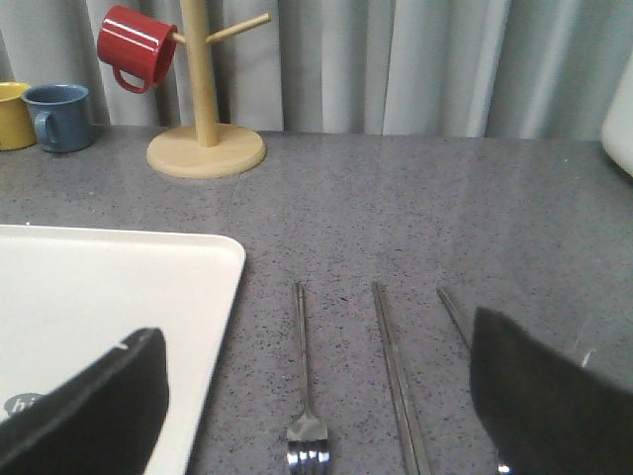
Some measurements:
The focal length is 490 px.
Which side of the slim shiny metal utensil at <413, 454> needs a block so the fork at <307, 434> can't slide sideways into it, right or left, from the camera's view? Left
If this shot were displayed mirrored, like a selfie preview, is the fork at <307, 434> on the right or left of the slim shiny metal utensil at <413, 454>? Right
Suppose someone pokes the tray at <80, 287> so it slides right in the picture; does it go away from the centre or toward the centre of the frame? Toward the centre
